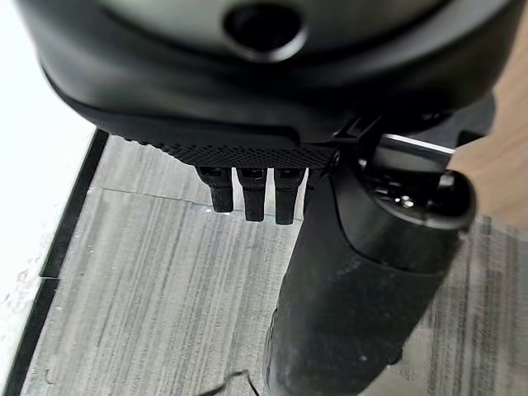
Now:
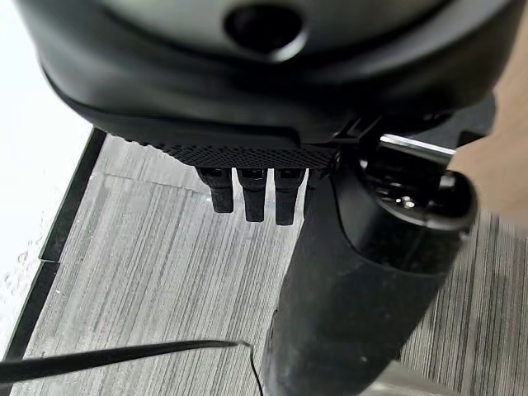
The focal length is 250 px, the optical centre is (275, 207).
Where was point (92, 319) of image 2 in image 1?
[95, 334]
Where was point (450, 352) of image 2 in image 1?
[450, 347]
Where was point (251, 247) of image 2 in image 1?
[252, 255]
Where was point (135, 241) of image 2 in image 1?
[136, 254]
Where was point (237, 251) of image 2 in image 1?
[238, 260]
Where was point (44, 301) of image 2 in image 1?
[44, 318]
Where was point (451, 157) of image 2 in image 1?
on the gripper
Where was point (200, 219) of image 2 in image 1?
[200, 229]
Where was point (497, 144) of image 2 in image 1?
[485, 149]
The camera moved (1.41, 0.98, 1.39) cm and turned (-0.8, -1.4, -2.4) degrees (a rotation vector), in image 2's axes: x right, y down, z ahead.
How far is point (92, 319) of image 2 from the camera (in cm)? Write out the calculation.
Same point in image 1: (95, 334)
Lens distortion: small
With the camera's turn undone = (95, 334) rotated by (0.8, 1.4, 2.4) degrees = (100, 320)
Disparity in x = 100 − 92 = 8 px, too small to triangulate
Depth by eye ≈ 66.3 cm
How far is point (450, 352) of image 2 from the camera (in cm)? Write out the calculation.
Same point in image 1: (450, 347)
Lens distortion: small
With the camera's turn undone = (450, 347) rotated by (0.8, 1.4, 2.4) degrees = (452, 352)
Disparity in x = 452 − 450 = 2 px, too small to triangulate
Depth by eye ≈ 52.0 cm
